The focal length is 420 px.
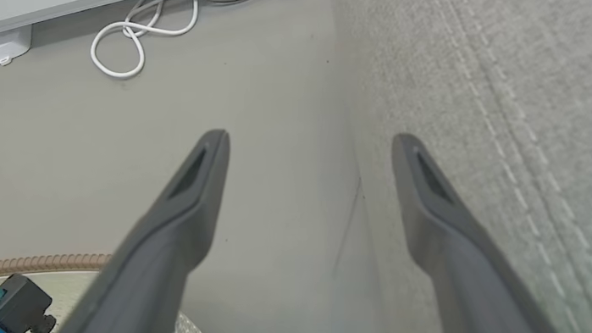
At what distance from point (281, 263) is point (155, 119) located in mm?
292

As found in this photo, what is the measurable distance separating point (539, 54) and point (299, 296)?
1.210 ft

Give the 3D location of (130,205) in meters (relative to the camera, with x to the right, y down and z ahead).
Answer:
(-0.206, 0.048, 0.530)

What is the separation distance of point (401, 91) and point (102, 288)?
0.111 m

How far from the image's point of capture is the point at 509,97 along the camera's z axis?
4.07 inches

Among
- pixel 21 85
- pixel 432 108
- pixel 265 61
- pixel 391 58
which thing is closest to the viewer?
pixel 432 108

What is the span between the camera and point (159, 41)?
27.23 inches

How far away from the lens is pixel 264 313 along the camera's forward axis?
428 mm

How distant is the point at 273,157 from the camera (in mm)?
523

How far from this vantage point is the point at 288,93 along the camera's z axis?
0.572 m

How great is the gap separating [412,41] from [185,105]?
0.504 meters

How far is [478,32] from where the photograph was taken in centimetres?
11.6

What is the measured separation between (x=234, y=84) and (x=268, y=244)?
254mm

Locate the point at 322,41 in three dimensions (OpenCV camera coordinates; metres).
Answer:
(0.039, -0.188, 0.610)

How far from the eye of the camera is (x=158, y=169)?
54.9 centimetres

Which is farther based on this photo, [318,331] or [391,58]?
[318,331]

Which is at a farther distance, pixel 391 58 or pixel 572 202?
pixel 391 58

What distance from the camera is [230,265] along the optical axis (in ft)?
1.513

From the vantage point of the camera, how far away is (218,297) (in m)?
0.445

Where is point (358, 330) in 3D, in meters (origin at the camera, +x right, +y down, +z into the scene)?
(0.059, 0.153, 0.401)

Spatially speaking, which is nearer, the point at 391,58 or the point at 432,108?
the point at 432,108

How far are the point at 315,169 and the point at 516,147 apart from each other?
1.322 ft

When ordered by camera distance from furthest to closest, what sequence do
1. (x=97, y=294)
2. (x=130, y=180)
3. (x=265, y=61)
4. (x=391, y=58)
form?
1. (x=265, y=61)
2. (x=130, y=180)
3. (x=391, y=58)
4. (x=97, y=294)
